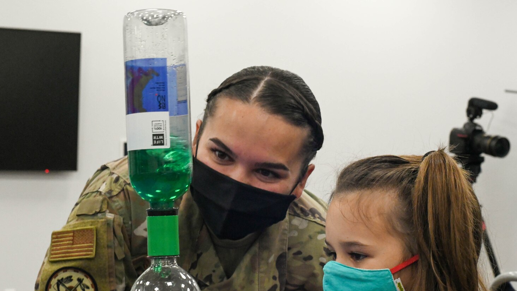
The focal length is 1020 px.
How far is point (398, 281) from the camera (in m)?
1.18
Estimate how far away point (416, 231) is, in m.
1.17
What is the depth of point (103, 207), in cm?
138.3
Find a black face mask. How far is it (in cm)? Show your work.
Pixel: (235, 203)
Edges: (190, 188), (281, 219)
Size in pixels = sqrt((281 - 190)^2 + (219 - 188)^2) = 96 px
True size: about 13.3 cm
Distance from the camera = focal length * true size / size in pixels = 1020 * 13.3 / 96 = 141.3 cm
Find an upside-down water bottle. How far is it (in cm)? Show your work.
Pixel: (157, 105)
Edges: (152, 9), (161, 207)
Size in pixels = sqrt((161 - 152)^2 + (207 - 9)^2) = 198 px
True size: about 20.3 cm
Distance from the camera = focal length * true size / size in pixels = 1020 * 20.3 / 198 = 104.6 cm
